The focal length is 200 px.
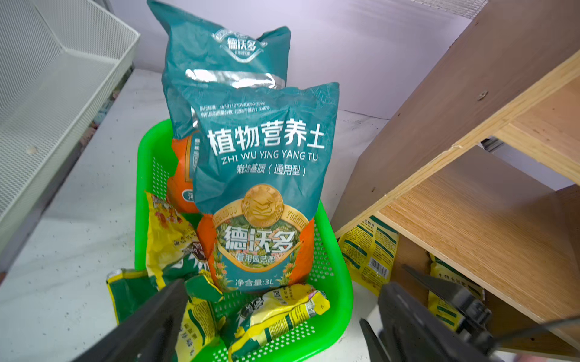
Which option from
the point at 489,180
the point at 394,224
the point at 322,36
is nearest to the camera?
the point at 394,224

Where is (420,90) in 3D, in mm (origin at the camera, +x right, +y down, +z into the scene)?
(227, -138, 344)

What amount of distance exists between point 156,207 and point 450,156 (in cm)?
33.5

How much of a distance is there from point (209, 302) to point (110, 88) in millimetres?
318

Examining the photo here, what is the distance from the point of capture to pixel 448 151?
6.79 inches

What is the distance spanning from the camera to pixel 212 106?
9.42 inches

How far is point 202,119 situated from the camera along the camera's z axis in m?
0.240

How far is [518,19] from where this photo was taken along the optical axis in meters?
0.176

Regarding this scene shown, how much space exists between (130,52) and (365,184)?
0.417 metres

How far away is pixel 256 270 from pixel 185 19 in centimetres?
32.0

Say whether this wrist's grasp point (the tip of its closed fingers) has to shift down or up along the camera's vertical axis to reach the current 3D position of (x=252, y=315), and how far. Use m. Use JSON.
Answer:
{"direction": "down", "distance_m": 0.115}

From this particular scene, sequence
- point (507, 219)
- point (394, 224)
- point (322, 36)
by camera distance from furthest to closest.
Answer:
point (322, 36)
point (507, 219)
point (394, 224)

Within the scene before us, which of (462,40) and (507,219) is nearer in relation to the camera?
(462,40)

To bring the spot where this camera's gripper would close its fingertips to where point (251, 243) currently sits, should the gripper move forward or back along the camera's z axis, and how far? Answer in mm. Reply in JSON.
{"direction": "forward", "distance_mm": 169}

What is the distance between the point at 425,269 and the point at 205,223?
43.3cm

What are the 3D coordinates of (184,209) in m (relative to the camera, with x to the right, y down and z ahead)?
(-0.160, 0.046, 0.317)

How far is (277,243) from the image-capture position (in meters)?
0.266

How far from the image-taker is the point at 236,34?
0.291m

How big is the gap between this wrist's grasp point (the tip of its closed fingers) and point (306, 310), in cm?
22.6

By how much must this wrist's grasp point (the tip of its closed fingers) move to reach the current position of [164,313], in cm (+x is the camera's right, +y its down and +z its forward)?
(-4.7, -0.2, -1.8)

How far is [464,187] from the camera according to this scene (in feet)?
1.076

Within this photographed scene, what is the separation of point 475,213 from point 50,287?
635 millimetres

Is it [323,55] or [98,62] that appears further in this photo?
[323,55]

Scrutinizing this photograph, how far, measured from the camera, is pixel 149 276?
0.732 feet

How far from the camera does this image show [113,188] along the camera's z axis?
38.4cm

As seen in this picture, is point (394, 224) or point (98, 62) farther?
point (98, 62)

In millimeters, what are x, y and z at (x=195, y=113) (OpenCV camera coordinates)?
(-110, -73, 246)
